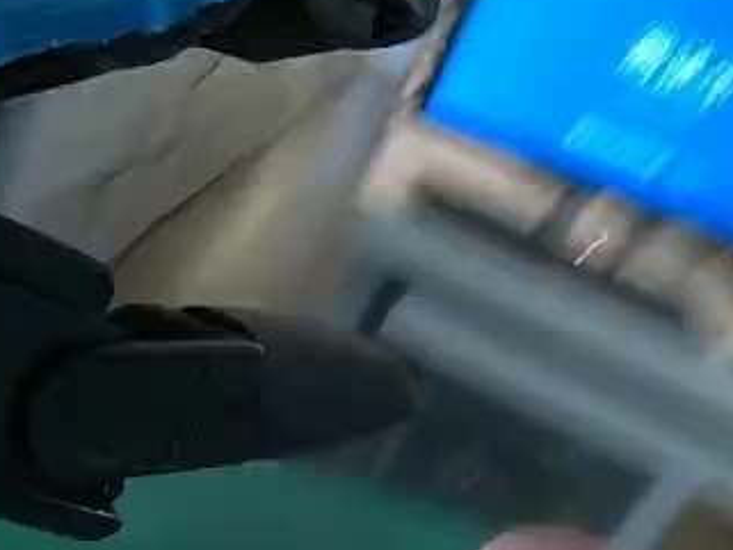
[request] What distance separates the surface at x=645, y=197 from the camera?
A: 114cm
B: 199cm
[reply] A
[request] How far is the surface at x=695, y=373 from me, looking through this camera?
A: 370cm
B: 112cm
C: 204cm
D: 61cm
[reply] B
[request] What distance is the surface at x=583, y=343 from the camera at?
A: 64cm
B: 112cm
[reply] B
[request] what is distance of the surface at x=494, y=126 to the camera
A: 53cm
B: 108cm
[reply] B
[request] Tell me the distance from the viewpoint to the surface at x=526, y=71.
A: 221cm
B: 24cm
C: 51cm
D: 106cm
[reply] D
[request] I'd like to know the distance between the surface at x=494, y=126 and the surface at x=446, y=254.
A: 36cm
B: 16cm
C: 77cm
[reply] B
